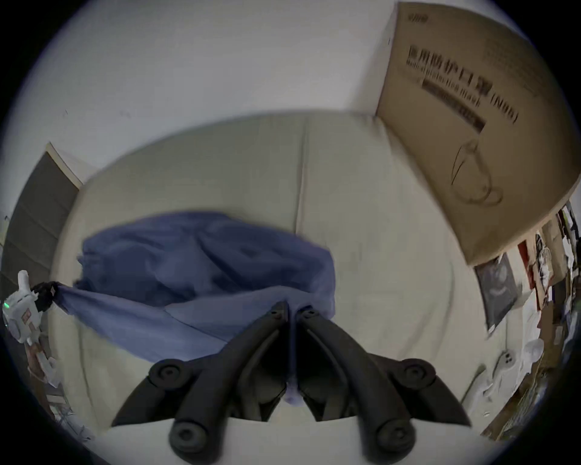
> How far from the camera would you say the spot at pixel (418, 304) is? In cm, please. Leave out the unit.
19.9
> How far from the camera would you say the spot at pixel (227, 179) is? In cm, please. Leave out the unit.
31.3
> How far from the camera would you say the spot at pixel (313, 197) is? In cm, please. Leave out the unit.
28.8
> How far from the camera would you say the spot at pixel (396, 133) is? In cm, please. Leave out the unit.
41.7
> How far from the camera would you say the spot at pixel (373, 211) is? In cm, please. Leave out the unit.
27.6
